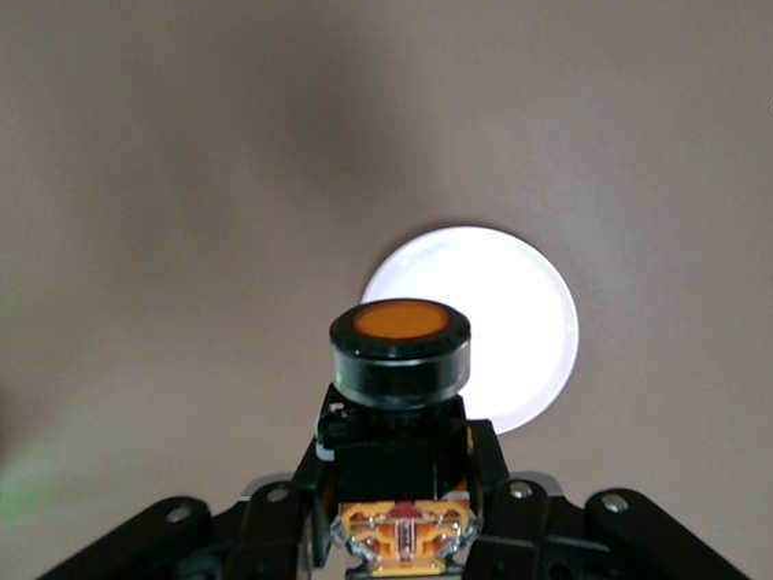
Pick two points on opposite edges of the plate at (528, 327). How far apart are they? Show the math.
Physical span ≈ 18.3 cm
Edges: (415, 237), (559, 393)
Span in the image = √((559 − 415)² + (393 − 237)²) = 212 px
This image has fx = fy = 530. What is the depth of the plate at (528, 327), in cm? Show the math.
Depth = focal length × physical span ÷ span in the image = 530 × 18.3 ÷ 212 = 45.8 cm
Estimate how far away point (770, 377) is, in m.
0.46
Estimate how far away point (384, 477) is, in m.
0.13
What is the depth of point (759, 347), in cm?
45.6
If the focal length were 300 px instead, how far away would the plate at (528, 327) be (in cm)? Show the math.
Depth = focal length × physical span ÷ span in the image = 300 × 18.3 ÷ 212 = 25.9 cm
